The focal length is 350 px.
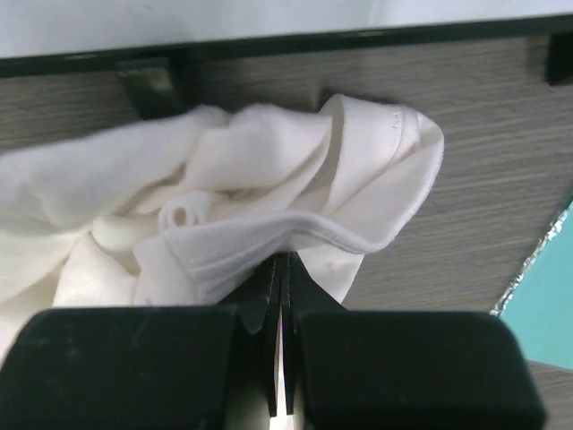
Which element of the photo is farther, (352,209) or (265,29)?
(352,209)

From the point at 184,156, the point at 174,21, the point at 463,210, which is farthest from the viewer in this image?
the point at 463,210

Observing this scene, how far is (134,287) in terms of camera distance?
127 millimetres

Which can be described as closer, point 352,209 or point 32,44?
point 32,44

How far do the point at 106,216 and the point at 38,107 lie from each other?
1.70 inches

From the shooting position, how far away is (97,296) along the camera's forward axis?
0.12m

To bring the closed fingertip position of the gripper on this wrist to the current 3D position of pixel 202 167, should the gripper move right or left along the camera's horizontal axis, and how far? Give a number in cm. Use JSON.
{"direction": "left", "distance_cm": 2.7}

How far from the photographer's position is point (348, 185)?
0.424 feet

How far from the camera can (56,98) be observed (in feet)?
0.39

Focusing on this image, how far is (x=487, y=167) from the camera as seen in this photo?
0.486ft

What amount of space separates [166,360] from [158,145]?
3.85 inches

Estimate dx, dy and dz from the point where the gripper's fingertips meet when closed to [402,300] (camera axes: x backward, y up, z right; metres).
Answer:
(-0.020, -0.024, 0.058)

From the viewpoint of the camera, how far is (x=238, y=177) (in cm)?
12.4

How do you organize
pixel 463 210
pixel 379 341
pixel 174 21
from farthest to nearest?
1. pixel 463 210
2. pixel 174 21
3. pixel 379 341

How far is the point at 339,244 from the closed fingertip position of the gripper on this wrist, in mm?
31

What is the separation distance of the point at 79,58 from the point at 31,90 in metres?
0.04

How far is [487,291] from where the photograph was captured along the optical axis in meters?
0.17

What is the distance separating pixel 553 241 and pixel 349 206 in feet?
0.37

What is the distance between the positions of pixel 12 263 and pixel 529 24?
0.596 feet

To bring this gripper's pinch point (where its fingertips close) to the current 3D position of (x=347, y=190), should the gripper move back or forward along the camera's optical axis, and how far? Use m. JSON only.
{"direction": "back", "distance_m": 0.020}

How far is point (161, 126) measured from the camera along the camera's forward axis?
0.12 meters

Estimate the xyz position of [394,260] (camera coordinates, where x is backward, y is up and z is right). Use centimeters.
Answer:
(-16.0, -2.1, 4.9)

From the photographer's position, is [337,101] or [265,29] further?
[337,101]

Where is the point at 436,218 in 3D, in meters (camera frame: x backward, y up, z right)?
(-0.154, -0.002, 0.066)

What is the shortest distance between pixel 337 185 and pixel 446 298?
0.297 feet

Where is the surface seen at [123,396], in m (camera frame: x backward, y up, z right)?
(-0.030, -0.016, -0.014)

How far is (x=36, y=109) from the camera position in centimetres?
12.0
